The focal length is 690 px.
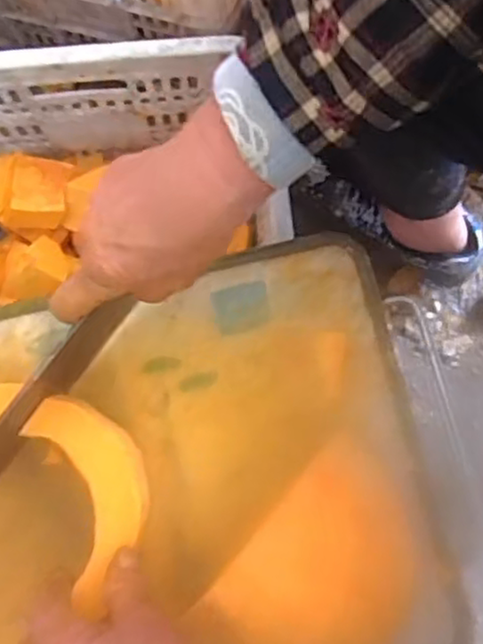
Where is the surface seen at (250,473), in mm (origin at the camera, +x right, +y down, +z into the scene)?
(7, 98, 502)

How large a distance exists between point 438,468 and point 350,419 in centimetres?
33.2

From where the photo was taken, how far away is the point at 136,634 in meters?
0.40

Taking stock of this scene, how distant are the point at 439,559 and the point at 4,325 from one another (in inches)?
13.58

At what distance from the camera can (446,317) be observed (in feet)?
2.64

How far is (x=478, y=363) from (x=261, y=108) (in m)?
0.55

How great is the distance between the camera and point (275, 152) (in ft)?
1.14

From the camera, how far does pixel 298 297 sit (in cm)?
52.1

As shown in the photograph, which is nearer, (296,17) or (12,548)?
(296,17)

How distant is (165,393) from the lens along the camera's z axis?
0.52m

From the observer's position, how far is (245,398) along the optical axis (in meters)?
0.51

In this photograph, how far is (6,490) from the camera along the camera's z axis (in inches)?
20.11

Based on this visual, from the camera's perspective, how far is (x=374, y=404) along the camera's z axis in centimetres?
51.0

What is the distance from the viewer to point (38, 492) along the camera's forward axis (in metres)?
0.51

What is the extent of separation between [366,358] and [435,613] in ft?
0.54

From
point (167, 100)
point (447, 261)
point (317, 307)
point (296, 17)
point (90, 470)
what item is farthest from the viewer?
point (447, 261)

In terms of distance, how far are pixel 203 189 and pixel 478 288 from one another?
53.5cm

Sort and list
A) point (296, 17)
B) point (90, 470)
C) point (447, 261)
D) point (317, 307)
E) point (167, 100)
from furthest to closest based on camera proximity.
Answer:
point (447, 261) > point (167, 100) > point (317, 307) > point (90, 470) > point (296, 17)

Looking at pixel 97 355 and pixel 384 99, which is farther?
pixel 97 355

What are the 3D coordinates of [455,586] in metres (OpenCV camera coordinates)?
(0.143, 0.169, 0.500)

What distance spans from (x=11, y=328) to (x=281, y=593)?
264mm

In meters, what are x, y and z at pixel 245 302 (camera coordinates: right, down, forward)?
(0.004, -0.017, 0.521)
